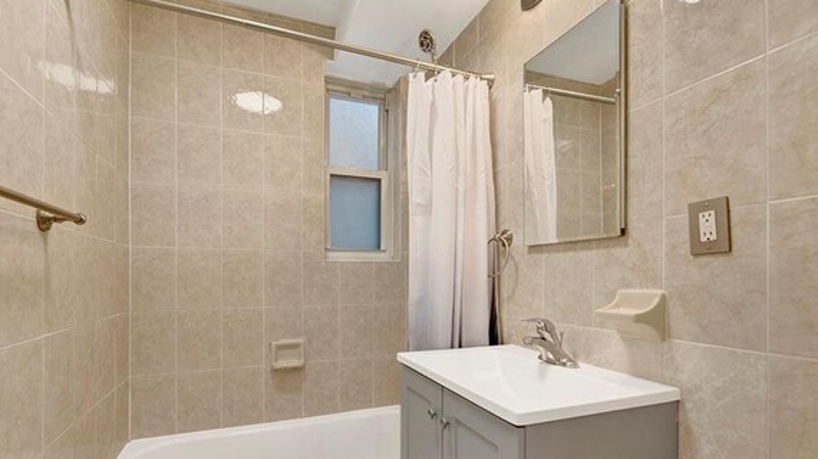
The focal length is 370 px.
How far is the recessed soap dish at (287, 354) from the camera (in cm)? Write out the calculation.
Endpoints: (270, 354), (305, 354)
Actual size: about 19.0 cm
Size in the image = 305 - 270 = 35 px
Distance from the camera = focal length * actual size / size in the image = 370 * 19.0 / 35 = 200.9 cm
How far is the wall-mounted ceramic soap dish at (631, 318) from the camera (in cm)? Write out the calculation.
Endpoints: (595, 314), (668, 314)
Actual size: about 19.8 cm
Size in the image = 668 - 595 = 73 px
Distance from the camera = focal length * actual size / size in the image = 370 * 19.8 / 73 = 100.4 cm
